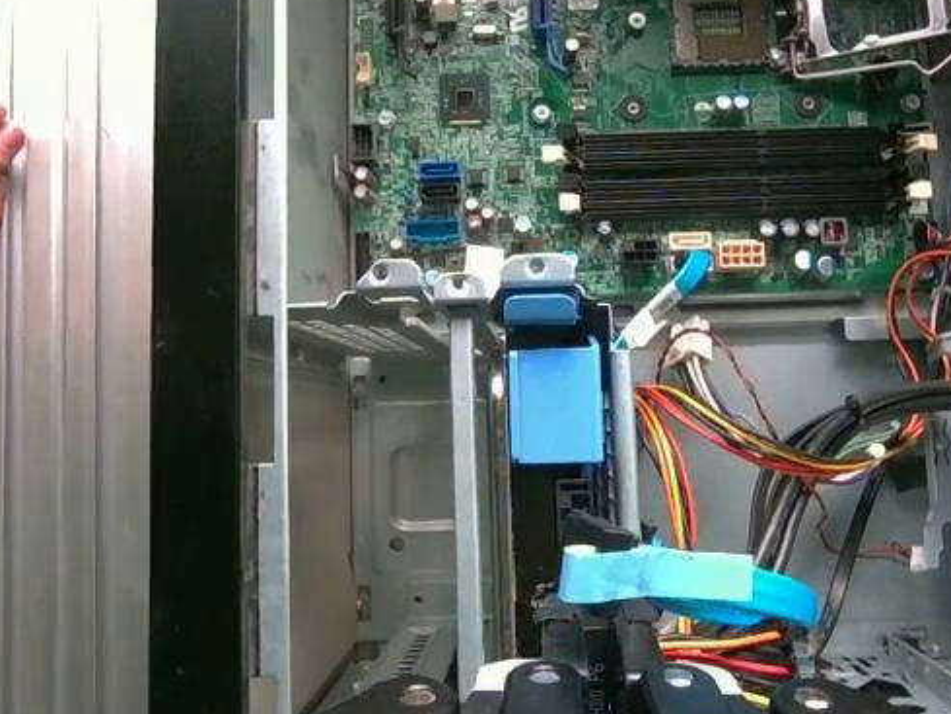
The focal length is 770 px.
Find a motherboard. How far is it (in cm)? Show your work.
Location: (578, 86)
Endpoints: (354, 79), (924, 79)
Apparent span = 924 - 354 = 570 px
Real span ~ 24.4 cm
Depth = focal length * real span / apparent span = 770 * 24.4 / 570 = 33.0 cm
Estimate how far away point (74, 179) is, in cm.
34.6
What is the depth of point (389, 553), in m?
0.327
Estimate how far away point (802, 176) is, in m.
0.322
